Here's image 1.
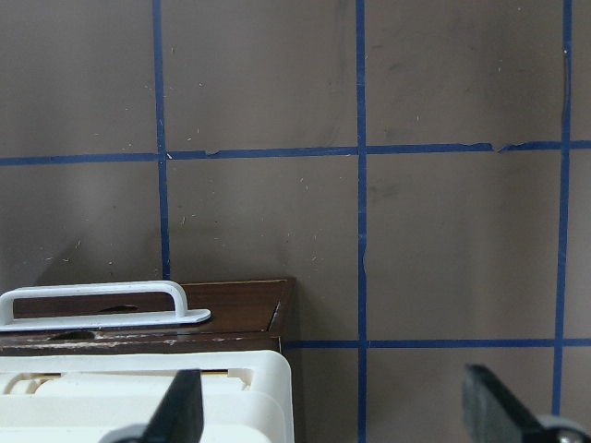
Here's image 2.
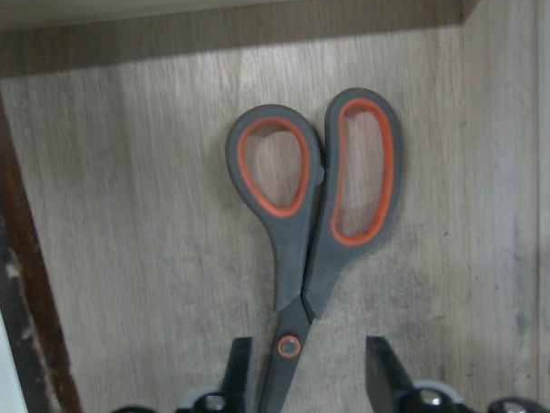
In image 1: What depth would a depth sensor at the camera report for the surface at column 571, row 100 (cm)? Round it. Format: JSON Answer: {"estimate_cm": 50}
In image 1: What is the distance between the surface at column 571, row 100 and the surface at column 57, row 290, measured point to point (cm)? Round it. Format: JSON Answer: {"estimate_cm": 60}
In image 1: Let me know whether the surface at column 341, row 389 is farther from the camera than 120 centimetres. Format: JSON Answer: {"estimate": false}
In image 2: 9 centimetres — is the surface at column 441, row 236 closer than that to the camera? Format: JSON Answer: {"estimate": false}
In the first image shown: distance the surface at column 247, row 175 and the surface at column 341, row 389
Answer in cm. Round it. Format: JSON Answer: {"estimate_cm": 29}
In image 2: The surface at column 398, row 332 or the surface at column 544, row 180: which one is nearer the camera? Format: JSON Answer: {"estimate": "surface at column 544, row 180"}
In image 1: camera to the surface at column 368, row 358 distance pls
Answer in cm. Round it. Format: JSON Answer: {"estimate_cm": 53}
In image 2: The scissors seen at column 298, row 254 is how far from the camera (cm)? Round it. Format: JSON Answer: {"estimate_cm": 20}
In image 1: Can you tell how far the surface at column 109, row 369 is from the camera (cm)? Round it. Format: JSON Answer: {"estimate_cm": 31}
